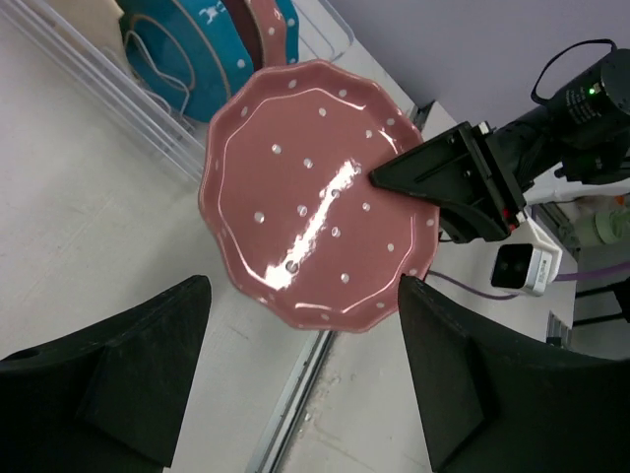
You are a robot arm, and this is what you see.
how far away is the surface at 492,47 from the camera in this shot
68.4 centimetres.
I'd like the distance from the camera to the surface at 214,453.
41.5 centimetres.
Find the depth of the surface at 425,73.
76.6 centimetres.
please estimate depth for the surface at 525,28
64.0 centimetres.
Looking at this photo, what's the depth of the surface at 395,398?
57.2 centimetres.
